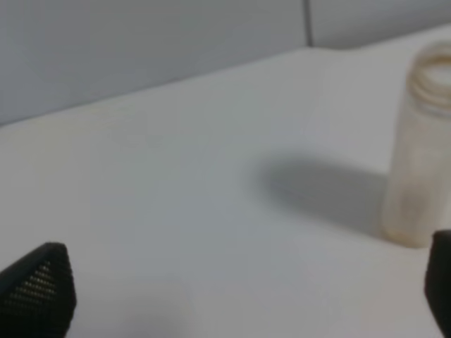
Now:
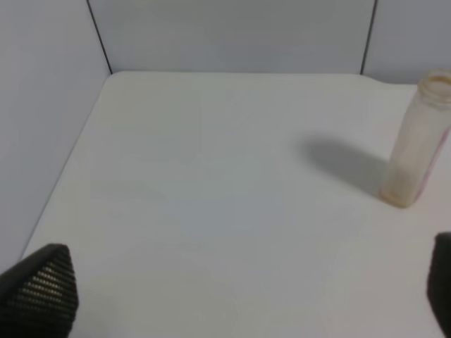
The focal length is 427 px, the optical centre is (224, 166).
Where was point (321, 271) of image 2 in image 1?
out of view
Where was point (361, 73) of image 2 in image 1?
[310, 45]
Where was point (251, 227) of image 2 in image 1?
out of view
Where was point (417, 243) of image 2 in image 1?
out of view
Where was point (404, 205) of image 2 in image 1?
[421, 245]
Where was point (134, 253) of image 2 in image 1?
out of view
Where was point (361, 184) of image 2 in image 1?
[351, 221]
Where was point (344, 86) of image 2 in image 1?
[292, 68]
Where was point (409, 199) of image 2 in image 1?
[427, 237]
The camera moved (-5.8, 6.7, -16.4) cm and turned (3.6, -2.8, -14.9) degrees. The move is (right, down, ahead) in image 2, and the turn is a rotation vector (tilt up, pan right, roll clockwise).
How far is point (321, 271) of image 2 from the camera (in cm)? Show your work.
In image 1: out of view, so can't triangulate
Estimated depth ≈ 39.8 cm
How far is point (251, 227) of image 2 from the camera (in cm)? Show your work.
In image 1: out of view, so can't triangulate
Estimated depth ≈ 43.9 cm
